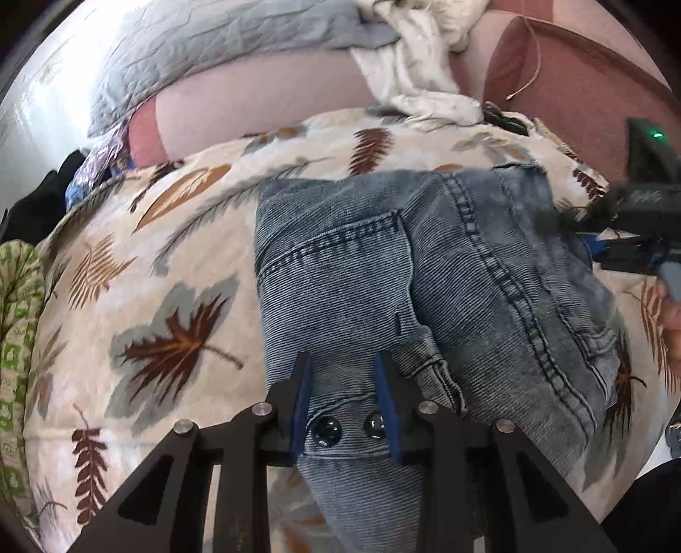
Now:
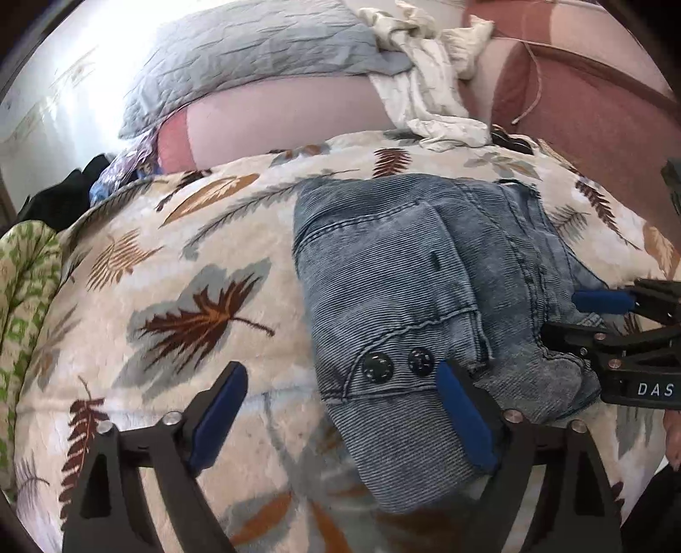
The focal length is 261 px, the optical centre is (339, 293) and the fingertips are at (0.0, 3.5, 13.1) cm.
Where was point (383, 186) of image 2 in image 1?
[349, 193]
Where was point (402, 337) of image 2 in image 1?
[360, 402]
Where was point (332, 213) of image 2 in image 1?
[292, 231]
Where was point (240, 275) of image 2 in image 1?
[208, 295]
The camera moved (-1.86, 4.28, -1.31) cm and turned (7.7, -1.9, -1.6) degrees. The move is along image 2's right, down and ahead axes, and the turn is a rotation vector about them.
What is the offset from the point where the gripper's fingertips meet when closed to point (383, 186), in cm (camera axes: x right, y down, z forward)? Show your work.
Same point in image 1: (349, 193)
Lens distortion: too large to triangulate
Depth ≈ 18.0 cm
Right of the camera ≈ 3.2 cm
Down from the camera ≈ -7.9 cm
Offset = (right, down, depth) - fingertips = (3.2, -7.9, 18.0) - (0.0, 3.5, 13.1) = (3.2, -11.4, 4.9) cm
Is that point where the fingertips would close? no
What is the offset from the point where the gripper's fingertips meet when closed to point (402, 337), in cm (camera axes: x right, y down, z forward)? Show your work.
Same point in image 1: (360, 402)
Lens distortion: small
Without the rotation = (360, 402) rotated by (-7.7, 1.9, 1.6) degrees = (367, 447)
Disparity in y = 447 - 337 = 110 px
Pixels from centre = 447 - 293 = 154 px
Depth = (focal length * move down - pixels from centre * move ahead) / disparity = (261 * 4.28 - 154 * (-1.31)) / 110 = (1117.08 - (-201.74)) / 110 = 1318.82 / 110 = 12.0 cm
Right of the camera = (x - centre x) * depth / focal length = (402 - 339) * 12.0 / 261 = 2.9 cm
Down from the camera = (y - centre y) * depth / focal length = (337 - 293) * 12.0 / 261 = 2.0 cm
Offset = (right, down, depth) - fingertips = (2.9, 2.0, 12.0) - (0.0, 3.5, 13.1) = (2.9, -1.5, -1.1) cm
Is that point where the fingertips would close? maybe
